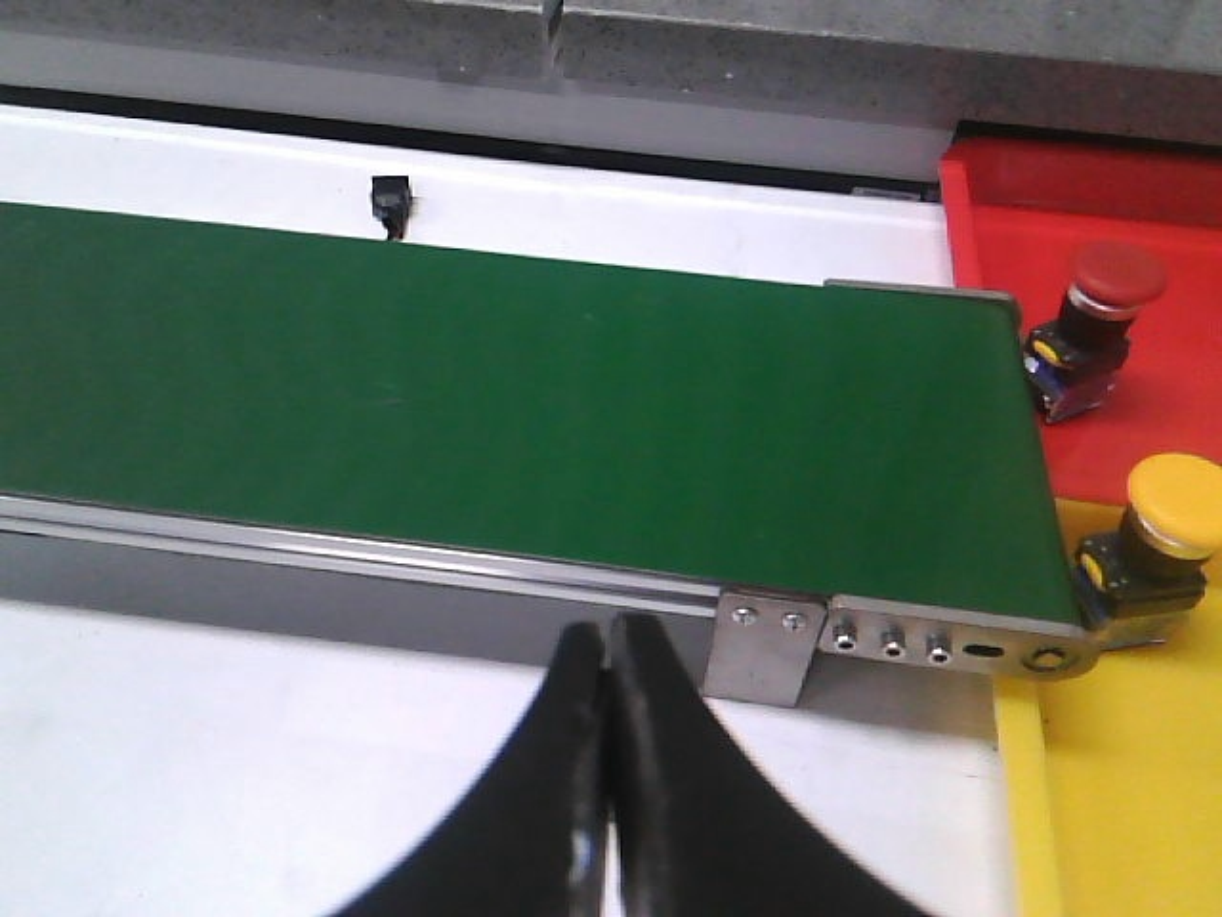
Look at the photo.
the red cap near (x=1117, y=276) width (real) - 0.035 metres
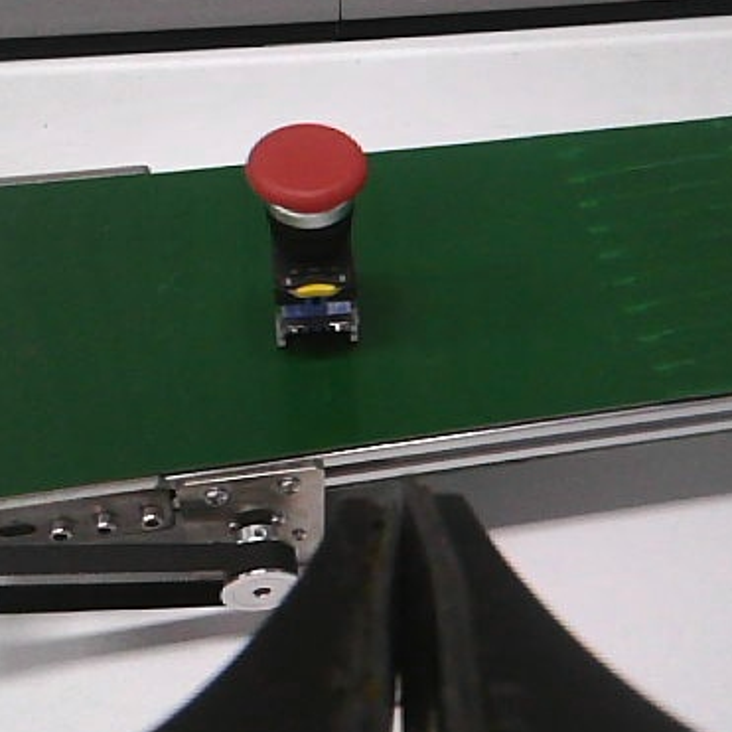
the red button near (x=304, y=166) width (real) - 0.037 metres
